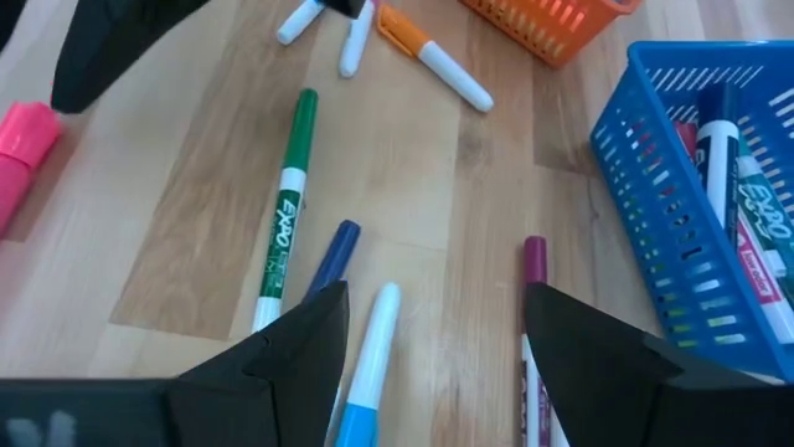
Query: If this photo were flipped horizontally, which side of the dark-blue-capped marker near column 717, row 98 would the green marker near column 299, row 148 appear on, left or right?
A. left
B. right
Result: B
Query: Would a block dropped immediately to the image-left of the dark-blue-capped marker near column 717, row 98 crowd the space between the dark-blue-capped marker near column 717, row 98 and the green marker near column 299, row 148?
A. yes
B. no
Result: A
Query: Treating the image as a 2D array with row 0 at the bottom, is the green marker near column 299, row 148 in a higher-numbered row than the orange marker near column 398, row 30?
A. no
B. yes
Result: A
